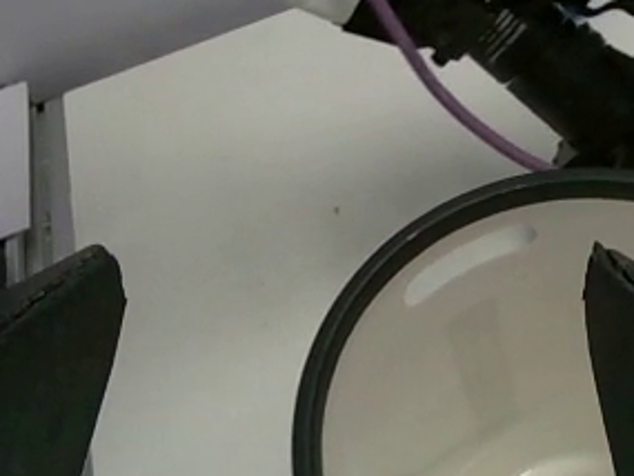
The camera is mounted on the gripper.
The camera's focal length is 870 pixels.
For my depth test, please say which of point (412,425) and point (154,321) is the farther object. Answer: point (154,321)
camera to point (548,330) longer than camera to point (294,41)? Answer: no
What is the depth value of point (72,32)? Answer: ~828 mm
